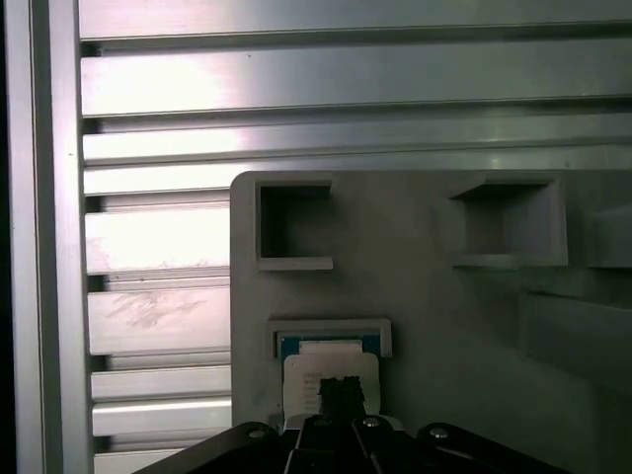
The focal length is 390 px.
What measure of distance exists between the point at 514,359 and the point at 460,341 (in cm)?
2.9

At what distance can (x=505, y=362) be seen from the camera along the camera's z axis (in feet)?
0.624

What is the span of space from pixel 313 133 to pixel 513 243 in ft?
0.362

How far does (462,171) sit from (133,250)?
0.550 feet

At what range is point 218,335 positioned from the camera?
0.194m

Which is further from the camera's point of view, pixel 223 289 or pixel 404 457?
pixel 223 289

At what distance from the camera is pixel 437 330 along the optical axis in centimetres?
19.0

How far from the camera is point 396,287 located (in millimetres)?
190

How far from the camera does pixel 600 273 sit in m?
0.193

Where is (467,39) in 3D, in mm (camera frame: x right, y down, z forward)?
(79, -105, 202)

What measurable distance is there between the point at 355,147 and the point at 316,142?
2.0 centimetres

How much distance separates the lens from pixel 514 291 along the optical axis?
7.52 inches

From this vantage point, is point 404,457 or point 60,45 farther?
point 60,45

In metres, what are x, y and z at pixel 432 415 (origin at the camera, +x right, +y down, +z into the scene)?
(0.057, 0.084, 0.189)

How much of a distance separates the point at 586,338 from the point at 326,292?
0.107m

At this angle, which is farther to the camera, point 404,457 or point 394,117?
point 394,117

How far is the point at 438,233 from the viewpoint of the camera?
0.627 feet

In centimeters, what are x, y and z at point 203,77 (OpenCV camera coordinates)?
(-5.6, -8.4, 19.7)

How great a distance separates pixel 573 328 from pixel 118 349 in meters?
0.205

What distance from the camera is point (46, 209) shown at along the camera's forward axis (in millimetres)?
194

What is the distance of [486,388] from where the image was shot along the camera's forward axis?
0.190 metres
